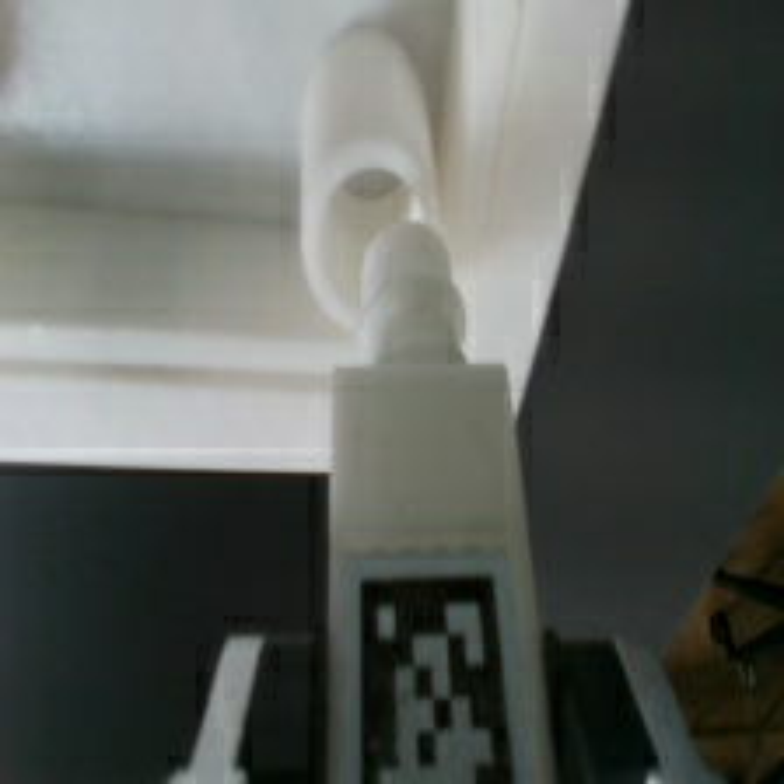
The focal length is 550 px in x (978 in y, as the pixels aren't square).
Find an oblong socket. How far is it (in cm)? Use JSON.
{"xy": [362, 148], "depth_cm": 11.3}
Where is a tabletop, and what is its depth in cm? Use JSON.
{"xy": [134, 575], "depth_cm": 22.4}
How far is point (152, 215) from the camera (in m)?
0.14
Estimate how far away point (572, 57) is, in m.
0.11
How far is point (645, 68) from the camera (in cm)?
14.6
